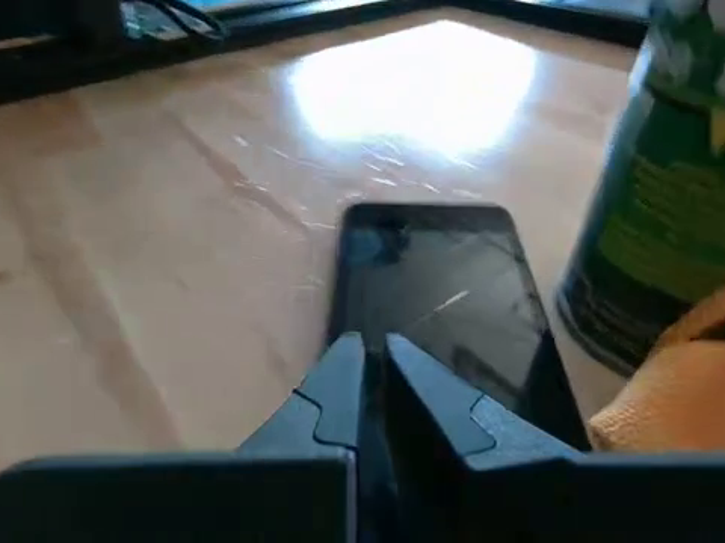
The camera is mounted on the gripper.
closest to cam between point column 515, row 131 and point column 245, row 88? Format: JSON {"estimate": "point column 515, row 131"}
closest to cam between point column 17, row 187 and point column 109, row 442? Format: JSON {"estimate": "point column 109, row 442"}
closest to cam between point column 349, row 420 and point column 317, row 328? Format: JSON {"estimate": "point column 349, row 420"}
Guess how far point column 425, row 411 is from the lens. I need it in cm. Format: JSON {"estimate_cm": 7}
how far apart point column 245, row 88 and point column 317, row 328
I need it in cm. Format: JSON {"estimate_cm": 25}
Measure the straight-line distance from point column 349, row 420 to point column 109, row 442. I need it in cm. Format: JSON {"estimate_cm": 11}
